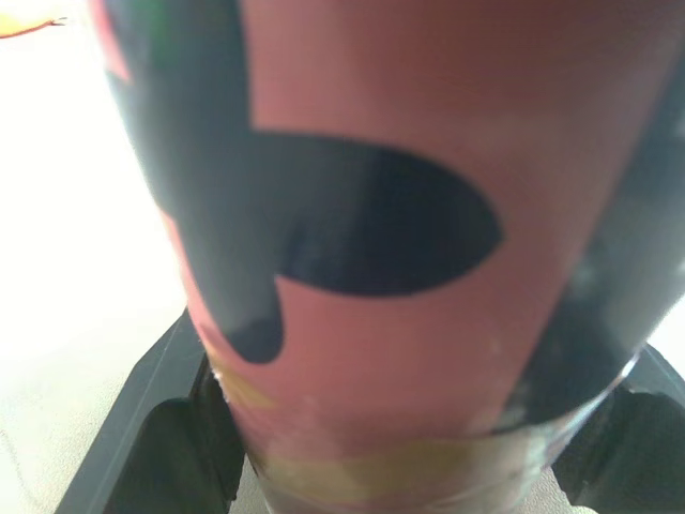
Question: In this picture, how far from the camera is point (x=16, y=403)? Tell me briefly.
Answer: The depth of point (x=16, y=403) is 9.8 centimeters.

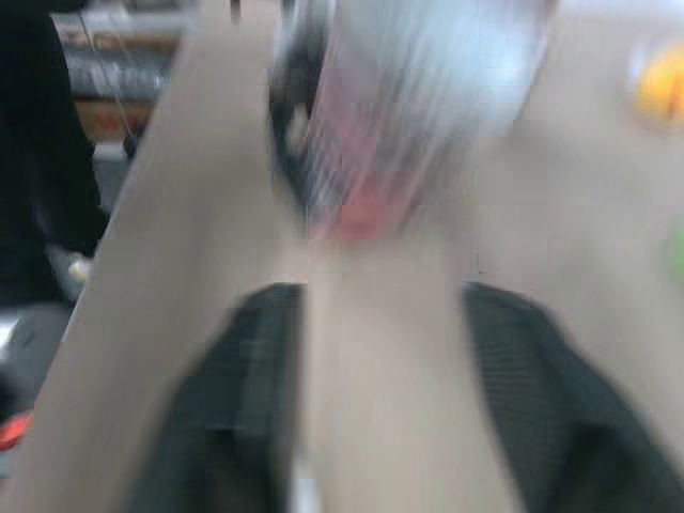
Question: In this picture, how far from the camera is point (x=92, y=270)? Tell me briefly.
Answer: The depth of point (x=92, y=270) is 27.6 centimeters.

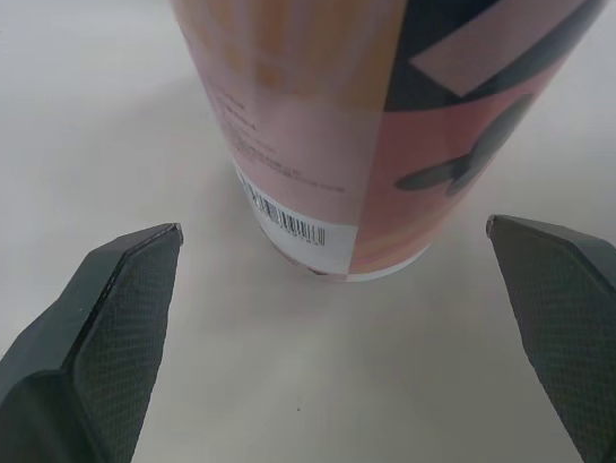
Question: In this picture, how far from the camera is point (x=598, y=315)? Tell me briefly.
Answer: The depth of point (x=598, y=315) is 6.7 centimeters.

